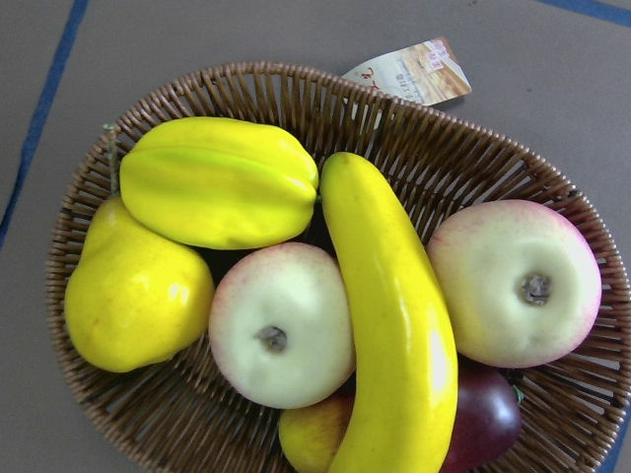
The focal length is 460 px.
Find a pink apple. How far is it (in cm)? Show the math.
Position in the image: (516, 268)
Edge pixels: (495, 201), (544, 363)
Apparent size = √((544 - 495)² + (363 - 201)²) = 169 px
Real size ≈ 7.6 cm
Depth = focal length × real size / apparent size = 460 × 7.6 / 169 = 20.7 cm
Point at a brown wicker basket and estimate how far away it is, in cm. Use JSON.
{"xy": [172, 414], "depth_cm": 26.0}
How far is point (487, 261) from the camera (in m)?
0.198
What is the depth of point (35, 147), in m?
0.299
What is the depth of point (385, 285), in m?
0.190
